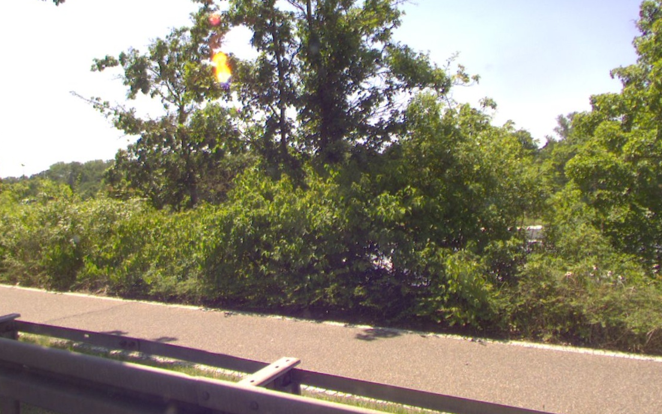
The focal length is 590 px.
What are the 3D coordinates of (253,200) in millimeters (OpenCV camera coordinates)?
(-993, -77, 7406)

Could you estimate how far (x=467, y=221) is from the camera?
22.0ft

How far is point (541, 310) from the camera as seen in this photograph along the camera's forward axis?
568 centimetres

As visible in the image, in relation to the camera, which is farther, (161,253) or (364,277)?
(161,253)

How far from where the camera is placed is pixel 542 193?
22.0ft

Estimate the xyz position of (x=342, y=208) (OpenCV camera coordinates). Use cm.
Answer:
(12, 2, 689)

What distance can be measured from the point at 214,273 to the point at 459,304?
10.3 ft

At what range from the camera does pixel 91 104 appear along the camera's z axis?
15931mm

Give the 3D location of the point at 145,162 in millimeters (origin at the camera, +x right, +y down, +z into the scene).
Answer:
(-5157, -1179, 15836)

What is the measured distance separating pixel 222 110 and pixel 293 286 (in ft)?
17.4

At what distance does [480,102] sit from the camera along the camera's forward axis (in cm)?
902

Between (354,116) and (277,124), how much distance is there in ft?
5.69

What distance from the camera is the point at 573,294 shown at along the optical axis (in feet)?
18.4

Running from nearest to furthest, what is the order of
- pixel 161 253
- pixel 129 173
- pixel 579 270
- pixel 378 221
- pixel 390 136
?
pixel 579 270
pixel 378 221
pixel 161 253
pixel 390 136
pixel 129 173

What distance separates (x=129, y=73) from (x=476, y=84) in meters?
10.3

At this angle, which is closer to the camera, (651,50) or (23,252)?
(651,50)

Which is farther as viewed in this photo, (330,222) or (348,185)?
(348,185)

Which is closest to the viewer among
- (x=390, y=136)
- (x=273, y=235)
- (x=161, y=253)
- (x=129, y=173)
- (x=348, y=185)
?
(x=273, y=235)

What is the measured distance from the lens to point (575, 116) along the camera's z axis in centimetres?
914

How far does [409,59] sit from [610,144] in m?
2.72

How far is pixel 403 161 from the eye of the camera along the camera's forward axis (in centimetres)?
798

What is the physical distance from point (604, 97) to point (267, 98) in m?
4.25

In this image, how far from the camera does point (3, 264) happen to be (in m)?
9.57
